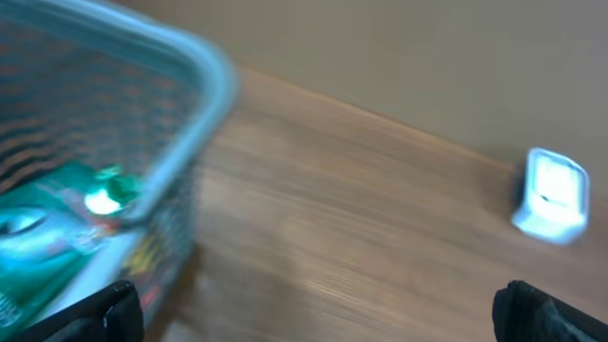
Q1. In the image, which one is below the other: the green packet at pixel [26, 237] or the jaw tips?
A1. the jaw tips

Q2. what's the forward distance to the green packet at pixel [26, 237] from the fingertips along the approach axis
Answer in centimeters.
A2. 22.9

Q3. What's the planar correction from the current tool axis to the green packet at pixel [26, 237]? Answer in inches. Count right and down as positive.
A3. [-11.6, 6.0]

